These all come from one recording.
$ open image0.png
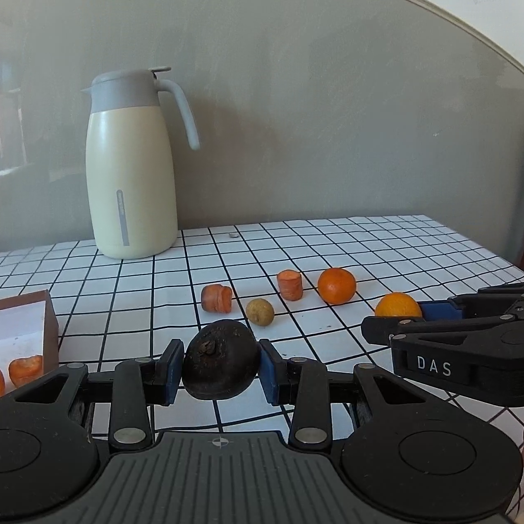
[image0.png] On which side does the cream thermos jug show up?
Left.
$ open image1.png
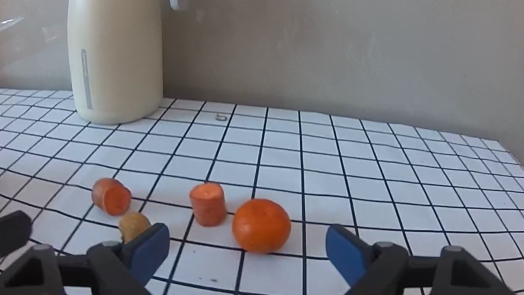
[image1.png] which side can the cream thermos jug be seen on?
Left.
